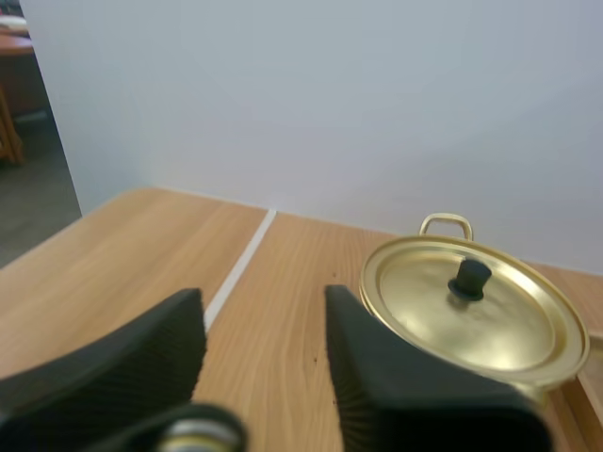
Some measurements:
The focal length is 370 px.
Please work out how wide the black knob @ [468, 279] is. A rough figure will do. -> about 2 centimeters
So how long's the black knob @ [468, 279]? A rough figure will do. -> about 3 centimeters
How far from the camera would you say the black knob @ [468, 279] is? A rough figure will do. -> about 28 centimeters
